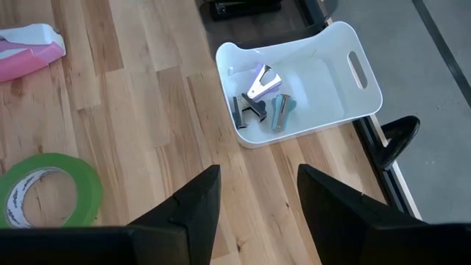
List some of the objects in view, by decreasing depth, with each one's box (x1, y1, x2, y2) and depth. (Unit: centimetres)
white plastic bin: [216, 21, 383, 148]; 38.8 cm
purple staple remover: [247, 64, 282, 101]; 36.3 cm
teal staple remover: [272, 94, 296, 132]; 34.8 cm
pink stapler: [0, 24, 66, 82]; 32.9 cm
green tape roll: [0, 153, 102, 228]; 29.9 cm

